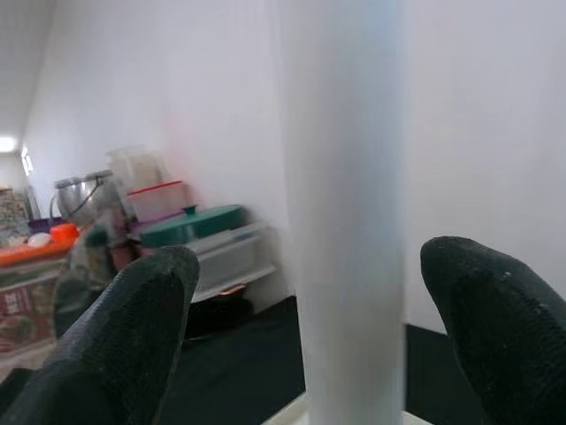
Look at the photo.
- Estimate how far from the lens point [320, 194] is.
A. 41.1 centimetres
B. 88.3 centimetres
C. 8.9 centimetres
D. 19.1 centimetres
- C
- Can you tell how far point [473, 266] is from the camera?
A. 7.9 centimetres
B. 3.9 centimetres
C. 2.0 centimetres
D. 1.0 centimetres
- A
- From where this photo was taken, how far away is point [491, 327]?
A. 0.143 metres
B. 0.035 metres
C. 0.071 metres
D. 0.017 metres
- C
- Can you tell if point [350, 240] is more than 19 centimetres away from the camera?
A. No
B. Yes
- A
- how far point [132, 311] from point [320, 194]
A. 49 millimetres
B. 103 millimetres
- A
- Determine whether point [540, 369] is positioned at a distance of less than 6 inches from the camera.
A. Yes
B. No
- A
